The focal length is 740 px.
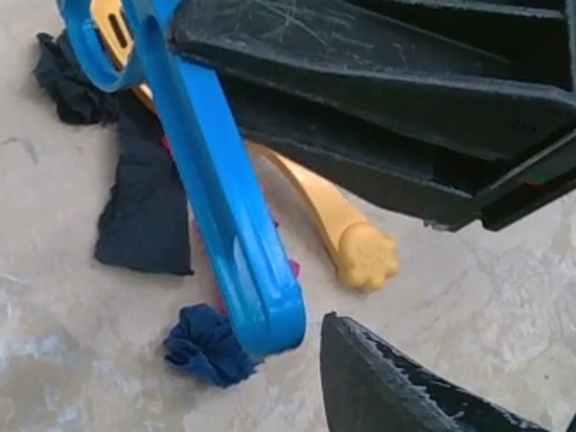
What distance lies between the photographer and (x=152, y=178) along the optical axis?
40.5 cm

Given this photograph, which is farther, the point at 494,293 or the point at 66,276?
the point at 494,293

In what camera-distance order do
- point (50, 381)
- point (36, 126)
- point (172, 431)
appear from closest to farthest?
point (50, 381)
point (172, 431)
point (36, 126)

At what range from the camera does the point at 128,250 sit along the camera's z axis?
14.77 inches

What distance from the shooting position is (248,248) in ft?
0.464

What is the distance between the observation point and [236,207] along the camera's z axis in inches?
5.61

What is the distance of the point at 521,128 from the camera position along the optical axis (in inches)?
6.23

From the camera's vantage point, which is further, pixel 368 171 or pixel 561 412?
pixel 561 412

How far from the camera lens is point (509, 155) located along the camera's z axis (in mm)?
167

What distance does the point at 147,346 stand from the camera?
363 millimetres

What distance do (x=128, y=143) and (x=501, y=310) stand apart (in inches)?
11.51

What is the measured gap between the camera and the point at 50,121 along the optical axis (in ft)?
1.281

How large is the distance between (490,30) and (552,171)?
0.110 feet

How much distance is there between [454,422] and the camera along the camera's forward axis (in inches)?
3.78

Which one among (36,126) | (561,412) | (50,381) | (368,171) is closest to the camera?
(368,171)

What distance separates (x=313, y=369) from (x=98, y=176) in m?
0.160

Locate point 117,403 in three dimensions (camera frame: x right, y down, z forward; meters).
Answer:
(-0.081, 0.088, 0.340)

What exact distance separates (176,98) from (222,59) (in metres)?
0.013

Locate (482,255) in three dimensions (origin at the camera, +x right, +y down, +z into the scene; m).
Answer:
(0.136, 0.028, 0.560)

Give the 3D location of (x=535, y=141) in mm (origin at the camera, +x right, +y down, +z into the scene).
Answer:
(50, -15, 161)

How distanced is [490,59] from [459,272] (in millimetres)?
380

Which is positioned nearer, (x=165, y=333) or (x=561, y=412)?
(x=165, y=333)

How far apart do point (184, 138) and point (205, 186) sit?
12 millimetres
